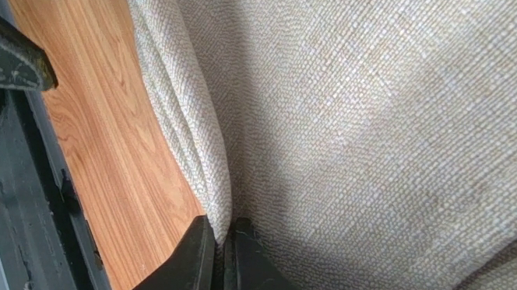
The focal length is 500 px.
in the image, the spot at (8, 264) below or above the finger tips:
below
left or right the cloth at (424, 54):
right
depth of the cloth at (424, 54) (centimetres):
10.0
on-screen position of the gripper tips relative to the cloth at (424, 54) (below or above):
below
